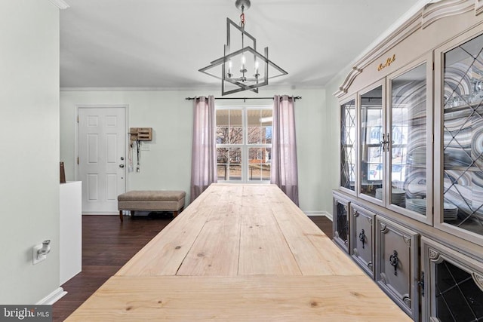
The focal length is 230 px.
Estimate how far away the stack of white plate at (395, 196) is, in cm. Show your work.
Opposite edges: (375, 190), (405, 199)
True span ≈ 22.9 cm
Span in pixels = √((405 - 375)² + (199 - 190)²) = 31 px
Distance = focal length · true span / span in pixels = 230 · 22.9 / 31 = 169.9 cm
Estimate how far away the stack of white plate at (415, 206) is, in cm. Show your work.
Opposite edges: (405, 206), (426, 206)
True span ≈ 13.2 cm
Span in pixels = 426 - 405 = 21 px
Distance = focal length · true span / span in pixels = 230 · 13.2 / 21 = 144.6 cm
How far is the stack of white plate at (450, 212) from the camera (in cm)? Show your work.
Opposite edges: (448, 202), (448, 221)
True span ≈ 10.2 cm
Span in pixels = 221 - 202 = 19 px
Distance = focal length · true span / span in pixels = 230 · 10.2 / 19 = 123.5 cm
